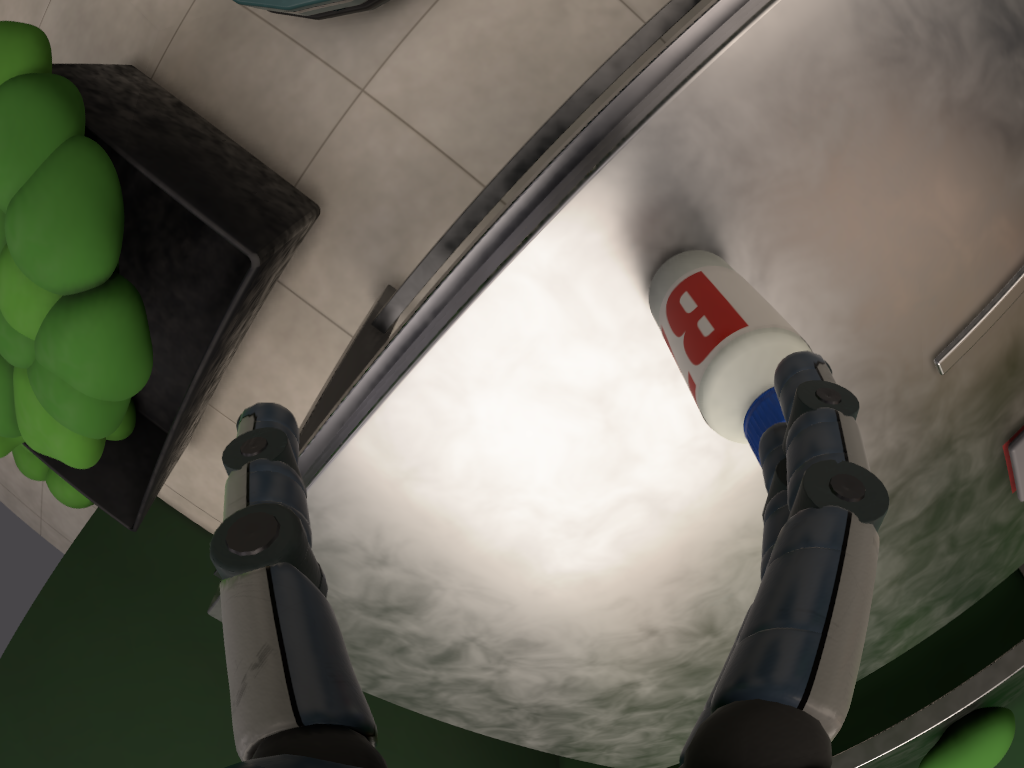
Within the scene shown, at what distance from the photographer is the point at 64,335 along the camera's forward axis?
2.056 ft

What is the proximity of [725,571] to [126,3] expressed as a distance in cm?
162.1

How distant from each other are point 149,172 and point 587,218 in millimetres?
812

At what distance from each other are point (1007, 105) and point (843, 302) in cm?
20.8

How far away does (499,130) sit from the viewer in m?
1.008

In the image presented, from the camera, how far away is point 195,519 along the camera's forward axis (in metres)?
1.673

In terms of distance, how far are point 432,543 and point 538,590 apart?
0.111 meters

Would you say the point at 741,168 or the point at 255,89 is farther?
the point at 255,89

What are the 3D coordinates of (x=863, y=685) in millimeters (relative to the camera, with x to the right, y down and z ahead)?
(1174, 1007, 1266)

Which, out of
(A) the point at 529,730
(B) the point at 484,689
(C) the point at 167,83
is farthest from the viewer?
(C) the point at 167,83

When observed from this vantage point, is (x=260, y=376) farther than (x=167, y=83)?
Yes

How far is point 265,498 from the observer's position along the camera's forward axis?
86 mm

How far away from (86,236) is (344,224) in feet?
1.983

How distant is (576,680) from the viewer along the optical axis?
55.2 centimetres

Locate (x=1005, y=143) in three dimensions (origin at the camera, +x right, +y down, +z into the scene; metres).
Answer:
(0.350, -0.170, 0.224)

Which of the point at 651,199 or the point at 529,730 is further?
the point at 529,730

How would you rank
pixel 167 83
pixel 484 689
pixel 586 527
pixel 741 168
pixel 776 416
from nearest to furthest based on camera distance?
pixel 776 416
pixel 741 168
pixel 586 527
pixel 484 689
pixel 167 83

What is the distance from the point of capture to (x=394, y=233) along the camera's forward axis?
1.130 meters

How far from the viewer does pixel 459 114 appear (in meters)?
0.990

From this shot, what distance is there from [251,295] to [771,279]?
911mm

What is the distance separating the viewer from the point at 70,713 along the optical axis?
2.961 ft

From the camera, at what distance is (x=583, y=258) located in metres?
0.291

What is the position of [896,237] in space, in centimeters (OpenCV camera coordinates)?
(25.4, -9.7, 27.1)
